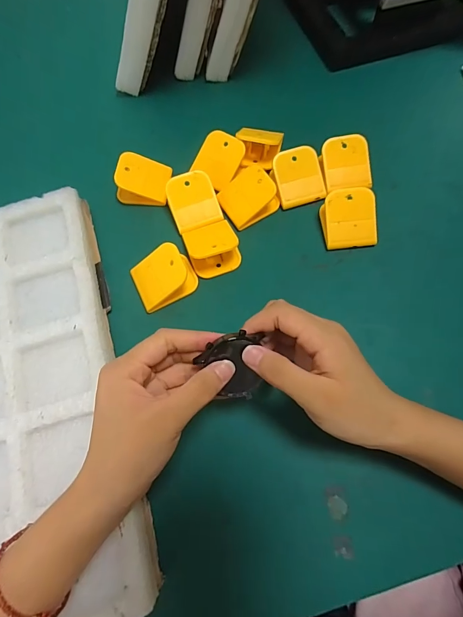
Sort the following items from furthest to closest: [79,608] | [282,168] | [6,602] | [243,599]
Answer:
[282,168], [243,599], [79,608], [6,602]

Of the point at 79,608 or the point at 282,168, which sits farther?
the point at 282,168

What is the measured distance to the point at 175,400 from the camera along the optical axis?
0.206 m

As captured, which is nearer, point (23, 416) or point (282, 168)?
point (23, 416)

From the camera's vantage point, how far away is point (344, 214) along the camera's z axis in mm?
334

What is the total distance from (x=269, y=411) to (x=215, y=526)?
0.094 m

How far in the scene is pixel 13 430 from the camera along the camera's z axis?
26.0 centimetres

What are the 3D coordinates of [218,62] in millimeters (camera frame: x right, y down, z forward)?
(-16, -296, 418)

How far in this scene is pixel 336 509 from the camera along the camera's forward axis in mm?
260

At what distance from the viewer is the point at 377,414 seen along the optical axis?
21.9 cm

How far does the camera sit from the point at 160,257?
32.0cm

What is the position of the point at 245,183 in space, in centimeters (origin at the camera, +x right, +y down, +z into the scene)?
(1.4, -12.7, 35.3)

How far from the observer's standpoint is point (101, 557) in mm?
237

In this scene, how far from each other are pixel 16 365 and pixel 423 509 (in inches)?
13.11

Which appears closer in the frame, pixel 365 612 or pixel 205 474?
pixel 205 474

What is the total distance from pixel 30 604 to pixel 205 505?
0.392 ft

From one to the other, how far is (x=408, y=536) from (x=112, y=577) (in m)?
0.207

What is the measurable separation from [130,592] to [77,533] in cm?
6.9

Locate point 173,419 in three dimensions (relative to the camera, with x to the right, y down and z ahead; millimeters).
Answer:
(-34, 65, 204)

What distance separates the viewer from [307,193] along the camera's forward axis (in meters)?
0.358

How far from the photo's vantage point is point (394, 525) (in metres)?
0.253

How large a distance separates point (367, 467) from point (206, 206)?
0.898 ft

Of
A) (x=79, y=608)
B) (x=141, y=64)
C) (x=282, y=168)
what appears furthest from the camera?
(x=141, y=64)
